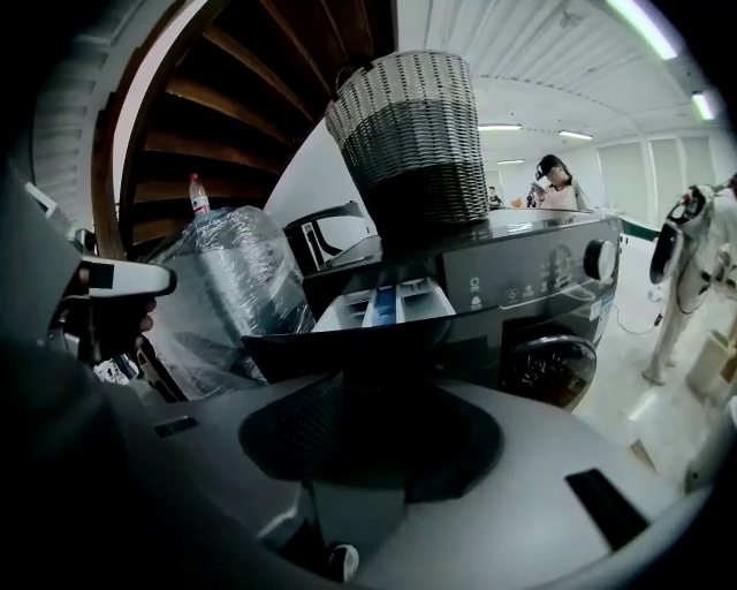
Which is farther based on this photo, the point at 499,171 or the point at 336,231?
the point at 499,171

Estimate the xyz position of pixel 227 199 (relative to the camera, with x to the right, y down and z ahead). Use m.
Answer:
(-1.194, -0.735, 1.108)

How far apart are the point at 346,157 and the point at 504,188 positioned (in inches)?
188.39

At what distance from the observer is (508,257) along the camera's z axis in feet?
0.599

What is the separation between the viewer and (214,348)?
1.243 ft

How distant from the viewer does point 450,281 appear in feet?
0.681

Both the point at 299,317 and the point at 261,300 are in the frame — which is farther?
the point at 299,317

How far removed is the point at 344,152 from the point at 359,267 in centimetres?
40.3

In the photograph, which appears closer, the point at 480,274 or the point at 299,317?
the point at 480,274

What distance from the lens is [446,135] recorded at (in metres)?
0.280

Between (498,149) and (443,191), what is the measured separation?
4.719 metres

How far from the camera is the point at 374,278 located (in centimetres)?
22.5

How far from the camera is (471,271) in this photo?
198mm

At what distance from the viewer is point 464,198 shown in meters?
0.329

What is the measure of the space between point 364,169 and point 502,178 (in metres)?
4.765

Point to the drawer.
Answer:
(386, 307)

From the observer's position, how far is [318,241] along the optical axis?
109.8 cm

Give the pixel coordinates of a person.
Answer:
[560, 180]

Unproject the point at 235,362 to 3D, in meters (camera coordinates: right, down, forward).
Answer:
(-0.405, 0.220, 0.420)
